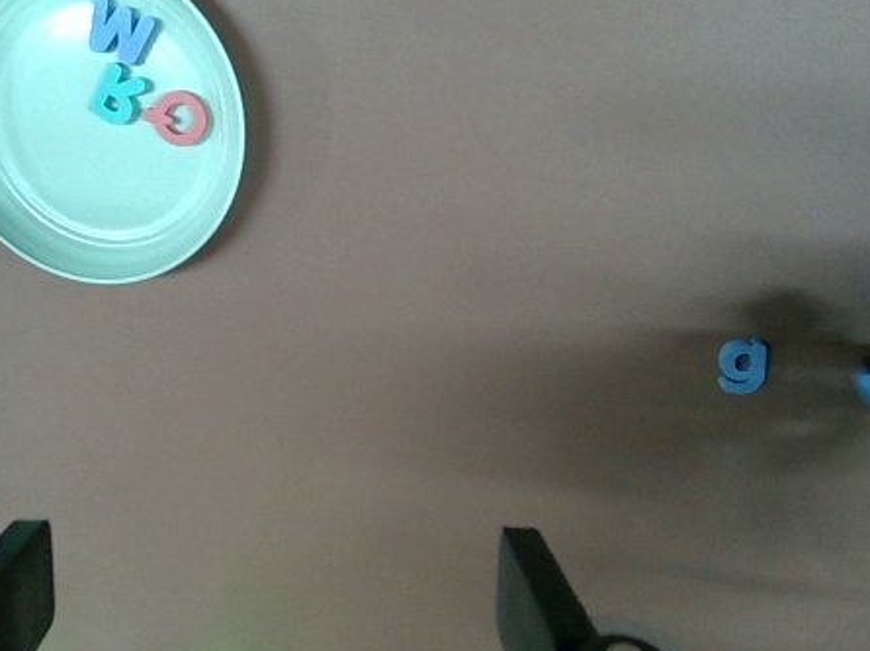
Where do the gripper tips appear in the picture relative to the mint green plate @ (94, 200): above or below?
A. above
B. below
B
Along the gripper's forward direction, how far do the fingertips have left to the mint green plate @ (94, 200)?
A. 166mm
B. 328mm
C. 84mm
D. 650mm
B
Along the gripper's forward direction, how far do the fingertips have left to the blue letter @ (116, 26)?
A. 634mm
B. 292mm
B
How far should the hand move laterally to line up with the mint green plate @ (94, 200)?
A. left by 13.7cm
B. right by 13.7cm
A
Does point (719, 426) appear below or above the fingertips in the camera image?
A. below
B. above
B
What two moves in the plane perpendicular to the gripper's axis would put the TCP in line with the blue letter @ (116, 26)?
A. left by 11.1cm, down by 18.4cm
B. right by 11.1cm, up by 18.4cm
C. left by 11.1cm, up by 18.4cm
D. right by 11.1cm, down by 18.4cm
C
